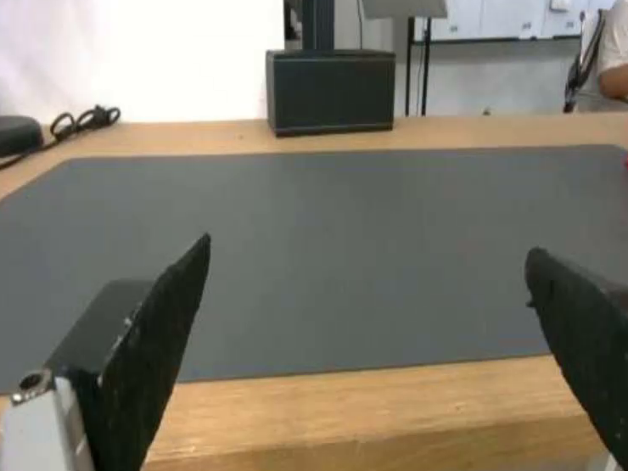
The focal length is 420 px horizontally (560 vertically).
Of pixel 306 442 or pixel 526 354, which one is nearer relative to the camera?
pixel 306 442

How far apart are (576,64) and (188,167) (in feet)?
7.65

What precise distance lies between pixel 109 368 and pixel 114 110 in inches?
30.83

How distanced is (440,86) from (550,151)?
262.7 cm

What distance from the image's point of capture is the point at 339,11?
9.171ft

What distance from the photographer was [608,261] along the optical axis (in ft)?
1.05

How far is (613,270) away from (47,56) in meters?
0.89

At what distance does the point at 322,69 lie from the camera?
2.171ft

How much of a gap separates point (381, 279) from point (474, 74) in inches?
122.00

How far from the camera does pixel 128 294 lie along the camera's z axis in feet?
0.33

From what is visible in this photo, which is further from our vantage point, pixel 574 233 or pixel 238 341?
pixel 574 233

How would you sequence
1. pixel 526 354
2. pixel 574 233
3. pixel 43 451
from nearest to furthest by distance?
pixel 43 451 < pixel 526 354 < pixel 574 233

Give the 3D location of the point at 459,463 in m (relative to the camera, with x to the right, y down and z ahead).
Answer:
(0.075, 0.088, 0.205)

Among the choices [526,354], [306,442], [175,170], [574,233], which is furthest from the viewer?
[175,170]

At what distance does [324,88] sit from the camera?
67.1 cm

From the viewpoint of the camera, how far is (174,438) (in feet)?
0.65

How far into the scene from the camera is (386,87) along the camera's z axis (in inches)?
27.16

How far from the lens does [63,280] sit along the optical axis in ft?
1.03

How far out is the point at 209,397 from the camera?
0.712ft

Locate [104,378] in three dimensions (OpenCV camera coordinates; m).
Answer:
(-0.040, 0.021, 0.080)

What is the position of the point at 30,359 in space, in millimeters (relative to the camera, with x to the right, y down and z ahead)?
(-165, 54, 244)

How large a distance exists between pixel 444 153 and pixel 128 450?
1.859 ft
